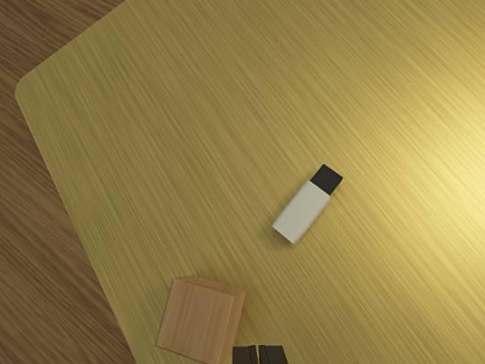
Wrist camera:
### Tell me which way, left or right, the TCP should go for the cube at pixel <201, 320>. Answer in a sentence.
In this image, the cube at pixel <201, 320> sits on the gripper's left.

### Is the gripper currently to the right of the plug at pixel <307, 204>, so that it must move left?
no

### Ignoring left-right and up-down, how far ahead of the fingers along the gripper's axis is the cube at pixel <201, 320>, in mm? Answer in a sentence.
The forward distance from the fingertips along the tool axis to the cube at pixel <201, 320> is 70 millimeters.

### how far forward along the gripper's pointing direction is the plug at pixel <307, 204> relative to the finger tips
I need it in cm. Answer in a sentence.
In the gripper's forward direction, the gap from the tips to the plug at pixel <307, 204> measures 9.7 centimeters.

